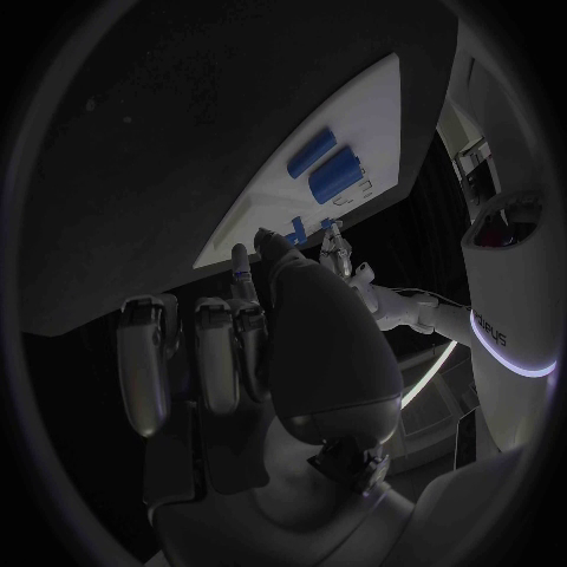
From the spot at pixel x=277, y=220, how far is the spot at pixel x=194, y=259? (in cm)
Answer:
17.6 cm
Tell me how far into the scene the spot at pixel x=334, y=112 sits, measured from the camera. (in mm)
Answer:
97 mm
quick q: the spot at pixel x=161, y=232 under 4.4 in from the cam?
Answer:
No
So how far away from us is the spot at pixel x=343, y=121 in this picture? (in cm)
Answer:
10.7 cm
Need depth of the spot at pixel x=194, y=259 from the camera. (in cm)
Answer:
29.4 cm
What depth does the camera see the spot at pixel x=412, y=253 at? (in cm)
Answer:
142.8 cm
